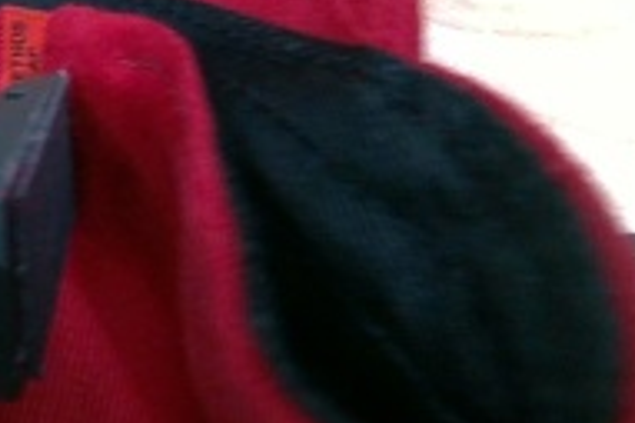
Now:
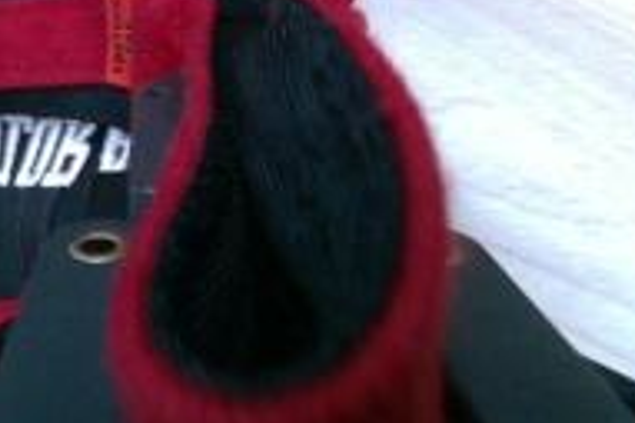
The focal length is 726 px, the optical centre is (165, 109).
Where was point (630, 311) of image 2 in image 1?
[591, 139]
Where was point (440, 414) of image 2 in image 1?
on the gripper
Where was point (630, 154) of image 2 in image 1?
out of view
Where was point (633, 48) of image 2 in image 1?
out of view
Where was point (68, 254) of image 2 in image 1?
on the gripper
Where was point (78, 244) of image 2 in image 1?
on the gripper
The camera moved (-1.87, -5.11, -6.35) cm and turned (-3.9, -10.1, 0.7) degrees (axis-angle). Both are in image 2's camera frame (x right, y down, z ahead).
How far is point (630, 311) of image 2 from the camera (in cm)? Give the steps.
In image 1: (591, 139)
Lens distortion: small
With the camera's turn undone = (591, 139) rotated by (3.9, 10.1, -0.7) degrees = (785, 83)
Disparity in y = 83 - 311 = -228 px
Pixels from centre = 83 - 109 = -26 px
Depth = (focal length · move down - pixels from centre · move ahead) / disparity = (726 · (-5.11) - (-26) · (-6.35)) / (-228) = (-3709.86 - 165.1) / (-228) = -3874.96 / (-228) = 17.0 cm
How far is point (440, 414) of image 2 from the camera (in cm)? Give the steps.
In image 1: it moves with the camera, so can't triangulate
Depth by eye ≈ 6.0 cm
